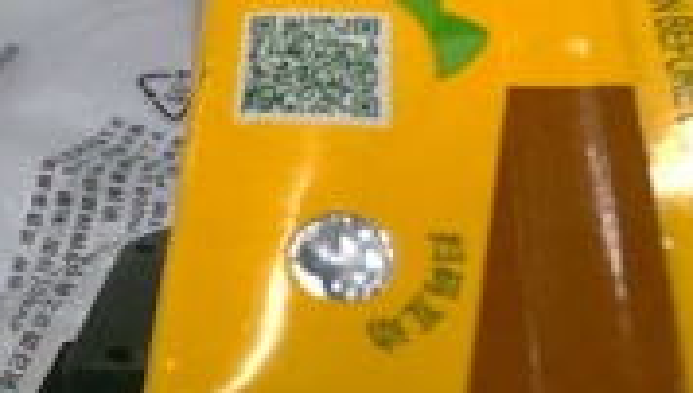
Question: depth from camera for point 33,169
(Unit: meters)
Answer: 0.174 meters

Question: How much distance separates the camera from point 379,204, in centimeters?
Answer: 6.4 centimeters

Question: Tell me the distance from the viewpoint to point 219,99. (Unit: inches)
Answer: 2.7 inches

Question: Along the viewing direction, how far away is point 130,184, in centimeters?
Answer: 17.2 centimeters

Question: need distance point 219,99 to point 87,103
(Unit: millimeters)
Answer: 128 millimeters

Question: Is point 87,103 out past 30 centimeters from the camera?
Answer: no

